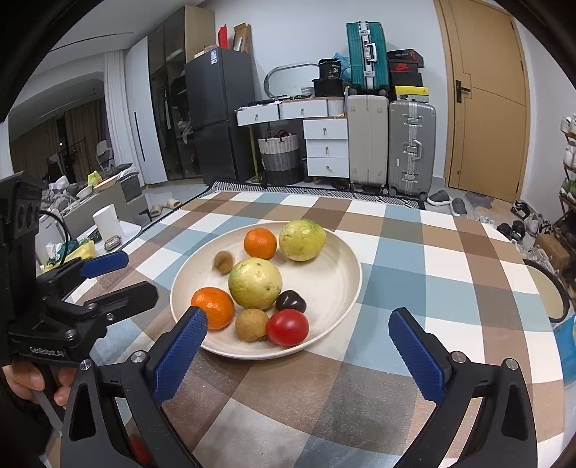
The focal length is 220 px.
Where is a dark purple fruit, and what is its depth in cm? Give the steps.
Pixel: (288, 299)
Opposite edges: (276, 299), (305, 302)
Size in pixels = √((305 - 276)² + (302 - 299)²) = 29 px
Physical size ≈ 2.6 cm
Distance = focal length × physical size / size in pixels = 220 × 2.6 / 29 = 19.7 cm
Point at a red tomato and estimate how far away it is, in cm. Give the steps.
Pixel: (287, 327)
Opposite edges: (266, 327), (309, 327)
Size in pixels = 309 - 266 = 43 px
Physical size ≈ 3.3 cm
Distance = focal length × physical size / size in pixels = 220 × 3.3 / 43 = 16.9 cm
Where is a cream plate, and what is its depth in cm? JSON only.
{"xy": [328, 282], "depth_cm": 24.1}
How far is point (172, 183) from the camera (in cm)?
283.4
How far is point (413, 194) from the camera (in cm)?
156.5
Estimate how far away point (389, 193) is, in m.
1.662
